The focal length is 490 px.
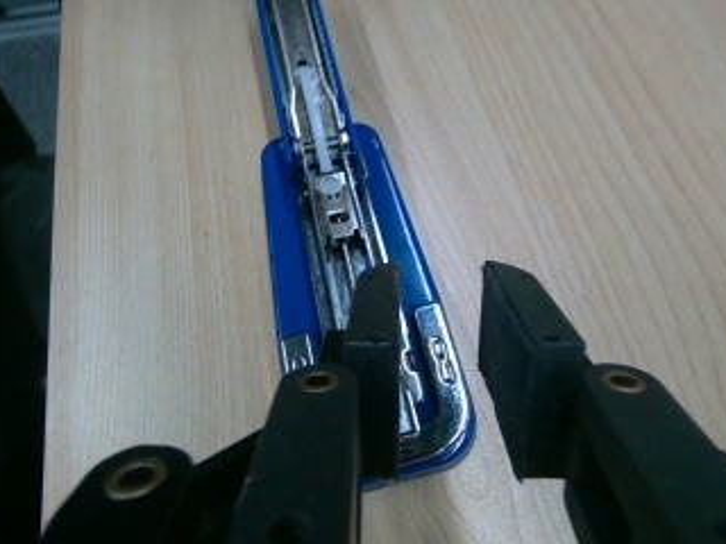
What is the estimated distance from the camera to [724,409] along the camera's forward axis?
15.6 cm

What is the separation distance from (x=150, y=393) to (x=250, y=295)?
0.151 feet

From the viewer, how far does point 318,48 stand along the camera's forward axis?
189 millimetres

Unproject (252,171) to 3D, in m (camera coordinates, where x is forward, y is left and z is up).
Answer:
(0.207, 0.045, 0.042)

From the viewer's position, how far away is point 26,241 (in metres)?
0.284

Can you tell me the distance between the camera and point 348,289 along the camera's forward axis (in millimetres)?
154

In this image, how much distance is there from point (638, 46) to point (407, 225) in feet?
0.509

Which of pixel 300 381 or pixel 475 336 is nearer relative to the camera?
pixel 300 381

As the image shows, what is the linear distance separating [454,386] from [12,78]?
51.05 inches

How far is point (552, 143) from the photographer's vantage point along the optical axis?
0.673ft

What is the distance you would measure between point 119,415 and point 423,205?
131 millimetres

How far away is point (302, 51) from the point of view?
0.189 metres

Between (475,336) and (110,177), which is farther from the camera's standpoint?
(110,177)

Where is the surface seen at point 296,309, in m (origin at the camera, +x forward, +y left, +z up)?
(0.166, 0.022, -0.012)

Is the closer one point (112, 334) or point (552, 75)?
point (112, 334)

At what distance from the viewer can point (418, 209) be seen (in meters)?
0.195

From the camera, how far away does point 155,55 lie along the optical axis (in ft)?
0.779

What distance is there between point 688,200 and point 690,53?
0.086m

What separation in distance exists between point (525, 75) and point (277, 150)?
0.389 feet

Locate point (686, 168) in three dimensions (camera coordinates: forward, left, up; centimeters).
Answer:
(19.6, -13.6, 4.3)

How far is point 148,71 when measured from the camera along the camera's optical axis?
9.17 inches

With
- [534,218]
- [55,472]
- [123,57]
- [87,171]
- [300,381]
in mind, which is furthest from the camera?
[123,57]

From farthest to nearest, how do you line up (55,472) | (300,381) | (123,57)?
(123,57) > (55,472) > (300,381)
